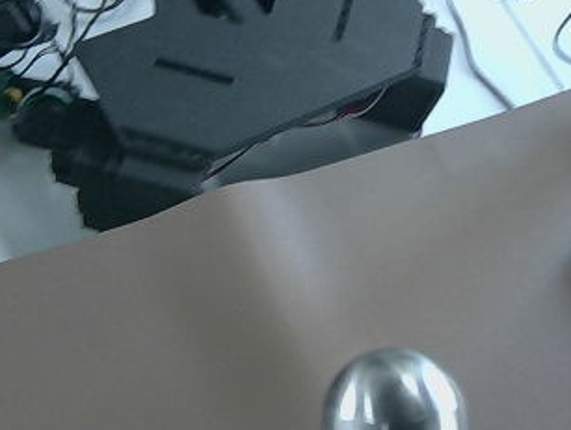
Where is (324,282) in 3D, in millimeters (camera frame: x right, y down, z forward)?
(24, 40, 527)

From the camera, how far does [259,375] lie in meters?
0.49

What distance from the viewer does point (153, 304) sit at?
508 mm

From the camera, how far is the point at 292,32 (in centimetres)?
59.9

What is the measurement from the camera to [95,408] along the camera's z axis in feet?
1.56

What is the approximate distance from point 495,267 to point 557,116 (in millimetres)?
139

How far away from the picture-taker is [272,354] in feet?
1.64

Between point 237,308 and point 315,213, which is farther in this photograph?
point 315,213

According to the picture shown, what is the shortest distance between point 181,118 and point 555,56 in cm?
40.7

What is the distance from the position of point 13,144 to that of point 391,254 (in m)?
0.31

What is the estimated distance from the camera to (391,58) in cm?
59.8

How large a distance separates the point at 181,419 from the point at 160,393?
18 mm

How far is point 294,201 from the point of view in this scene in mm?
553

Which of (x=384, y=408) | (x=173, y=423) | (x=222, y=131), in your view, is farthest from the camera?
(x=222, y=131)

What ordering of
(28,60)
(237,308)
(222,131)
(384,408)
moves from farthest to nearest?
(28,60)
(222,131)
(237,308)
(384,408)

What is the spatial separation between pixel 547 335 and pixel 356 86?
8.00 inches

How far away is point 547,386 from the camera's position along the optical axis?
0.51 m

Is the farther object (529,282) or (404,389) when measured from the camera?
(529,282)

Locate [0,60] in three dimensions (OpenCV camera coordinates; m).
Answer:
(-0.216, -0.118, 0.664)

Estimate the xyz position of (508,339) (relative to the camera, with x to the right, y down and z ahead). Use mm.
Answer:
(135, 75, 523)

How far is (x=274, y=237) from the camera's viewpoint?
0.54 m

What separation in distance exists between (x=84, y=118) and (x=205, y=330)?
174 mm

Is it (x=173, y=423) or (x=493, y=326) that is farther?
(x=493, y=326)
